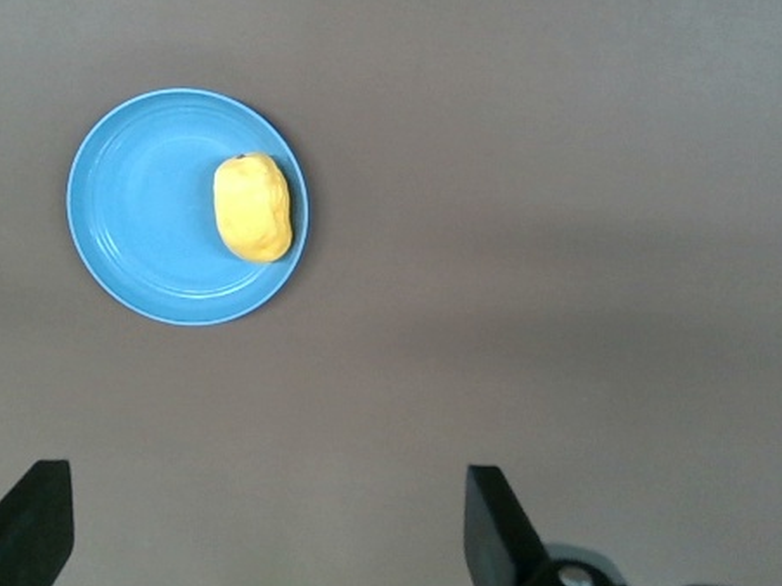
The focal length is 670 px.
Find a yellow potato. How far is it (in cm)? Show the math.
Position in the image: (251, 187)
Edge pixels: (249, 154), (255, 261)
Size in the image = √((255 − 249)² + (261 − 154)²) = 107 px
Real size ≈ 8.6 cm
Depth = focal length × real size ÷ size in the image = 670 × 8.6 ÷ 107 = 53.9 cm
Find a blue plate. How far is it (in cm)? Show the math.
Position in the image: (147, 241)
Edge pixels: (68, 206), (307, 206)
Size in the image = 307 − 68 = 239 px
Real size ≈ 19.8 cm
Depth = focal length × real size ÷ size in the image = 670 × 19.8 ÷ 239 = 55.5 cm
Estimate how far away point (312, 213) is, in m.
0.566
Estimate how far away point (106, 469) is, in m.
0.627
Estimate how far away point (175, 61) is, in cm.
54.2
